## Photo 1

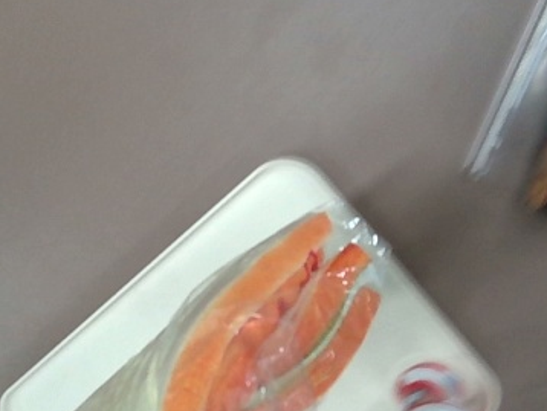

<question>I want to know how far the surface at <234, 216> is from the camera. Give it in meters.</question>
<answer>around 0.462m</answer>
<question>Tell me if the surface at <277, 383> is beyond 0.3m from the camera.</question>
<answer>no</answer>
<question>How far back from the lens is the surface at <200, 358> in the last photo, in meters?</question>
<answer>around 0.141m</answer>
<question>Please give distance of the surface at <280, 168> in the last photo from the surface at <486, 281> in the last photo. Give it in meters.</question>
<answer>around 0.177m</answer>
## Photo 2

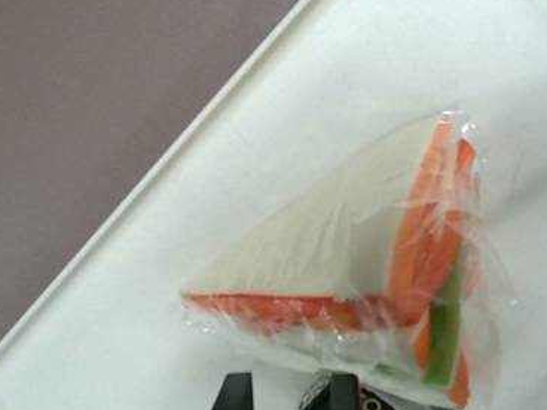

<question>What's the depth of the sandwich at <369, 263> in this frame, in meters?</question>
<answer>around 0.163m</answer>
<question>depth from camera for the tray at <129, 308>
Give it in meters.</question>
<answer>around 0.312m</answer>
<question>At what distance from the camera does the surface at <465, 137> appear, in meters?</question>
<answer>around 0.253m</answer>
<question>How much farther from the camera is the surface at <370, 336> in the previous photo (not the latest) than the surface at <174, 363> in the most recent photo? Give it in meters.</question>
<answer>0.149m</answer>
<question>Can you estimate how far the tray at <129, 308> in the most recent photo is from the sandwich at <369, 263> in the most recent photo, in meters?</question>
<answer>around 0.185m</answer>
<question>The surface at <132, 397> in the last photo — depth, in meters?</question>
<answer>around 0.327m</answer>
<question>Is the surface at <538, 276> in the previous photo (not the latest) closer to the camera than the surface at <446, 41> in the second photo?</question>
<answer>no</answer>
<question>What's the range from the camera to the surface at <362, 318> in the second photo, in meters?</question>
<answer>around 0.150m</answer>
